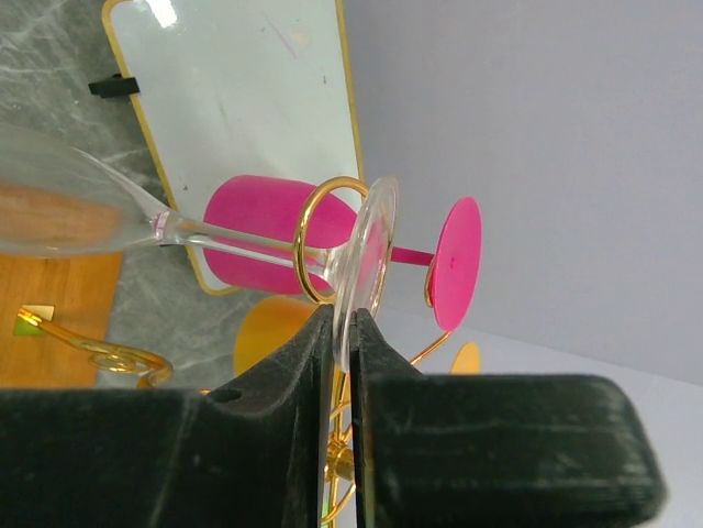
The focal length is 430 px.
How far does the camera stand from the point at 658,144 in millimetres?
421

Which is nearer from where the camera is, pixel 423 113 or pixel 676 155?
pixel 676 155

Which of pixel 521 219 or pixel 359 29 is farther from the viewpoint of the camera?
pixel 521 219

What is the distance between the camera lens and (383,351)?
9.9 cm

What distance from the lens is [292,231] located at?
25.7cm

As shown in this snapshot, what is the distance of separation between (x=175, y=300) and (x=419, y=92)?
1.219 ft

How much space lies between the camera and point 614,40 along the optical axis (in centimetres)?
38.5

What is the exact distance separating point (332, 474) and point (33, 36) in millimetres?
391

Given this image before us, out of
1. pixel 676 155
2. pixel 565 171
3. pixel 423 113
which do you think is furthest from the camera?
pixel 423 113

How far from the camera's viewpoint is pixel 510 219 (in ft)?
1.835

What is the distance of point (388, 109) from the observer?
54.8cm

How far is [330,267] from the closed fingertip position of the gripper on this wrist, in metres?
0.027

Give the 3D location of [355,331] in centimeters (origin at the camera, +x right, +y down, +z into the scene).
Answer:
(-0.1, 1.9, 11.5)

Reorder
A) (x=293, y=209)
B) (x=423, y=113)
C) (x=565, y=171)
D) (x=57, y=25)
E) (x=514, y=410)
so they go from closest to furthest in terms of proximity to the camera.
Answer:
(x=514, y=410) < (x=293, y=209) < (x=57, y=25) < (x=565, y=171) < (x=423, y=113)

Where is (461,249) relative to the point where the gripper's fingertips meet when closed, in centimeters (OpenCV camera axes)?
(6.0, -2.3, 9.3)

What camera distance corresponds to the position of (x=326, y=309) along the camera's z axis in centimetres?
13.6

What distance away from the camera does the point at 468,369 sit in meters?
0.285

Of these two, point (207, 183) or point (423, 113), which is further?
point (423, 113)

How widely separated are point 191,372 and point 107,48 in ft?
1.155

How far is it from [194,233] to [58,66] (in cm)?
26.9

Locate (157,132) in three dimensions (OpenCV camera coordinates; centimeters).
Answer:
(-18.9, -12.0, 40.0)

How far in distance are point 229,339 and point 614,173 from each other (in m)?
0.497

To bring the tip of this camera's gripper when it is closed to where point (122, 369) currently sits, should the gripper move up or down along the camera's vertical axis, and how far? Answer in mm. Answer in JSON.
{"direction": "down", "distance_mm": 53}

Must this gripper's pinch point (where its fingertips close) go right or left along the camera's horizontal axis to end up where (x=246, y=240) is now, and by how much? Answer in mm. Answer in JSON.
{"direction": "left", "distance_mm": 50}

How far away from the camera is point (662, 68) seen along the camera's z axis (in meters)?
0.381

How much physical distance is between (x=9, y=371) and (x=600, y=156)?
0.582m

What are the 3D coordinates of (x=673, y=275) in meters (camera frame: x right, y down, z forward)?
(0.362, 0.017, 0.493)
